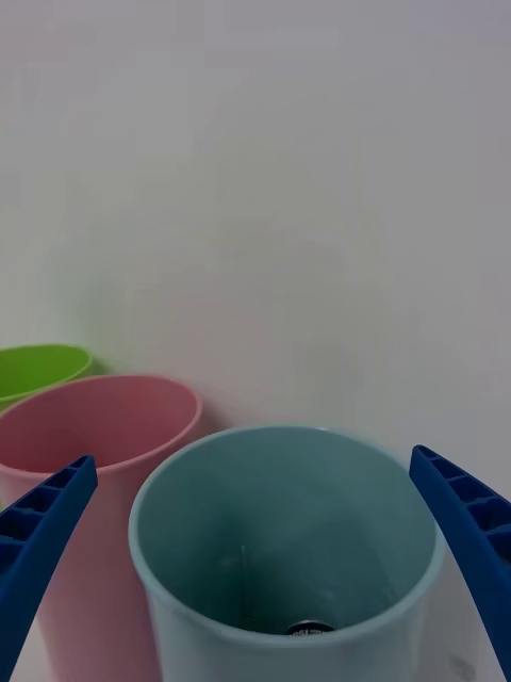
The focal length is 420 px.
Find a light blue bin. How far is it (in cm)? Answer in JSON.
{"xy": [212, 628], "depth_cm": 16.0}
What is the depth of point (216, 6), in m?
0.290
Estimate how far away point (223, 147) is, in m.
0.314
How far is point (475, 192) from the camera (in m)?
0.223
